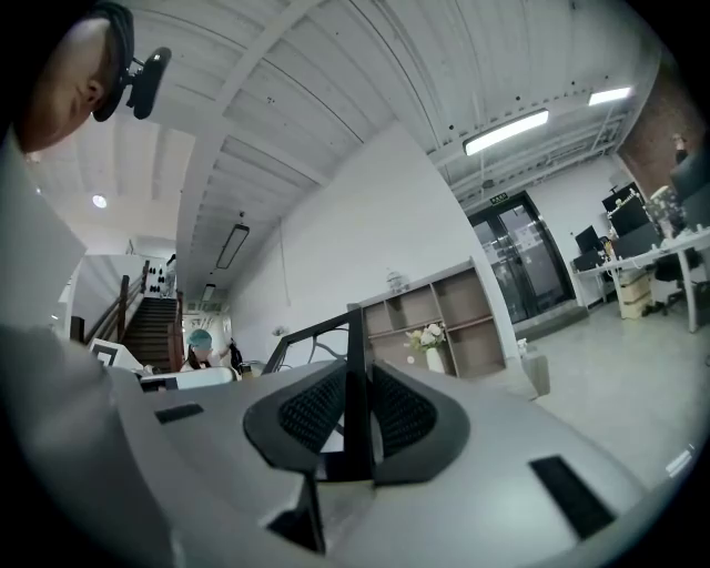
(1) What distance is pixel (293,293) from the camera at?
Options: 3.14 meters | 1.90 meters
Solution: 1.90 meters
(2) What distance is pixel (384,261) from the camera at?
Options: 1.88 meters | 1.24 meters
Solution: 1.24 meters
(3) What distance is pixel (300,204) from the camera at?
Options: 2.07 meters | 1.22 meters
Solution: 2.07 meters
(4) What distance is pixel (328,170) from the camera at?
Options: 6.48 meters | 1.76 meters | 3.38 meters
Solution: 1.76 meters
